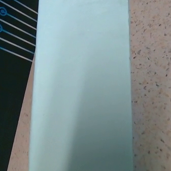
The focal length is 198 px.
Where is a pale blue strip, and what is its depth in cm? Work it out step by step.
Position in the image: (82, 107)
Endpoints: (31, 112), (131, 112)
Apparent size = 131 − 31 = 100 px
True size ≈ 3.7 cm
Distance = focal length × true size / apparent size = 198 × 3.7 / 100 = 7.3 cm
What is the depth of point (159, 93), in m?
0.18
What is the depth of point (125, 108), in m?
0.07
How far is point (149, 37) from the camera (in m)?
0.20
